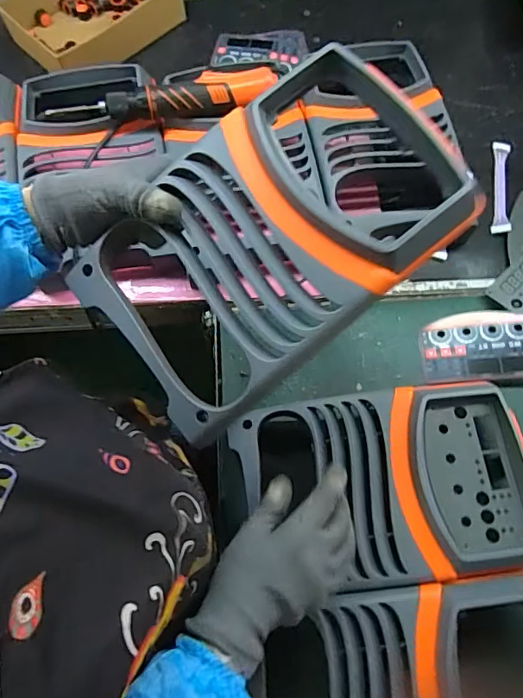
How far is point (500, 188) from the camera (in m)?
0.711
